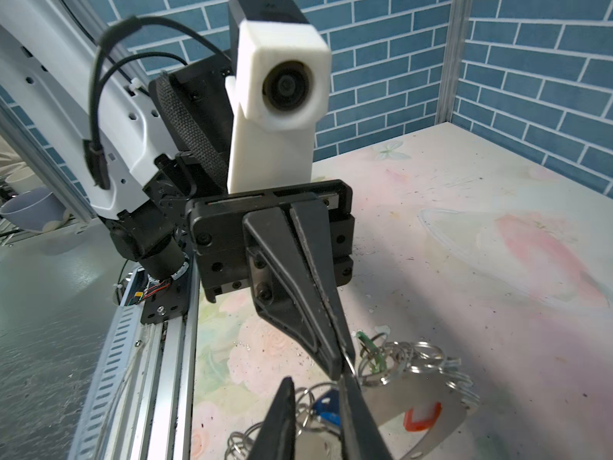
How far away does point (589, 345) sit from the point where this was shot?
27.2 centimetres or so.
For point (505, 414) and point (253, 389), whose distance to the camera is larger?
Farther: point (253, 389)
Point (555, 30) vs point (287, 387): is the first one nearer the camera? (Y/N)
N.
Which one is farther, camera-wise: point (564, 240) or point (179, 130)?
Point (564, 240), by depth.
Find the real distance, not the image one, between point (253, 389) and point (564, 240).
Approximately 49.2 centimetres.
